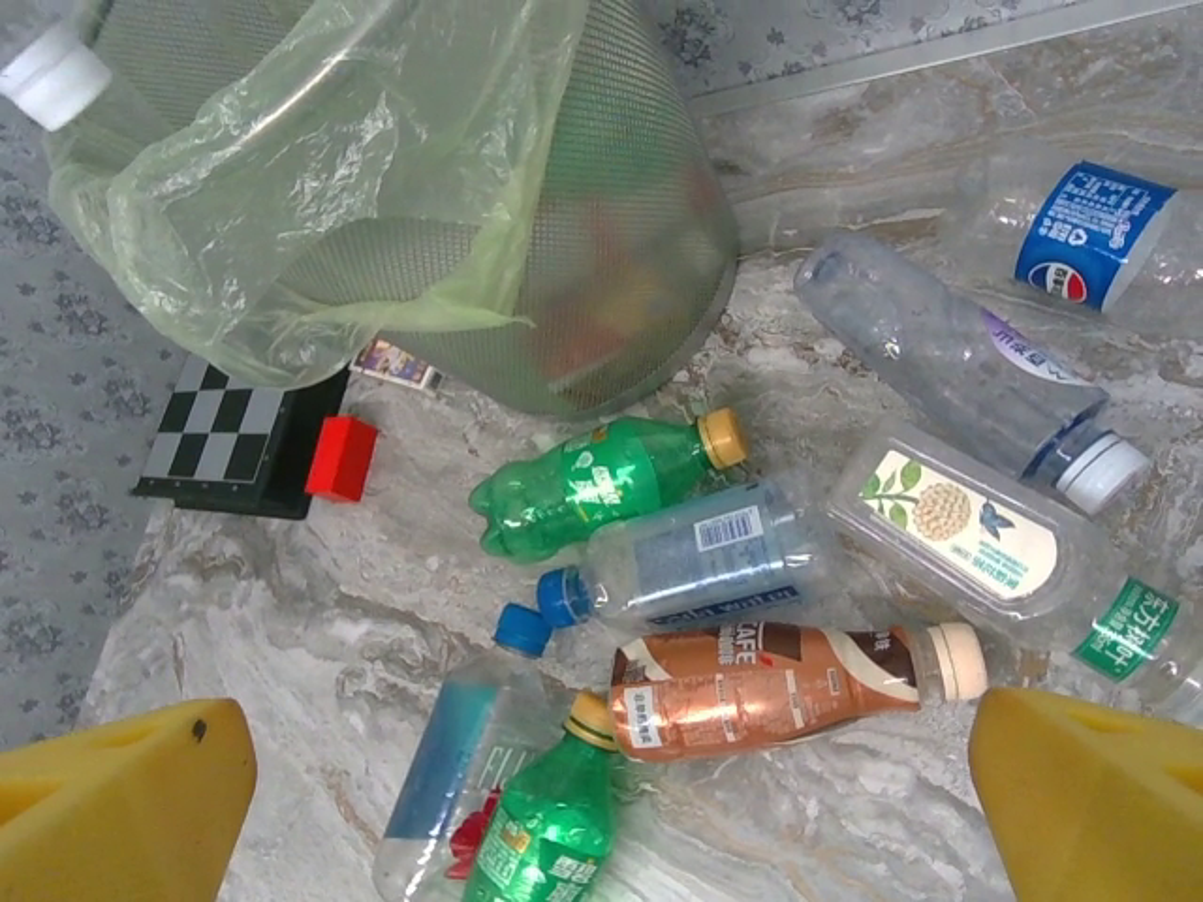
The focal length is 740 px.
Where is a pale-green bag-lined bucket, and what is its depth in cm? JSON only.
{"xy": [378, 188], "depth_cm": 24.2}
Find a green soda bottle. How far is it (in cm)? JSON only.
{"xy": [602, 478], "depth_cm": 39.1}
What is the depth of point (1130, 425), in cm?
33.6
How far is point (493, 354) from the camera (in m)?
0.387
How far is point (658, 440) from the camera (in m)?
0.396
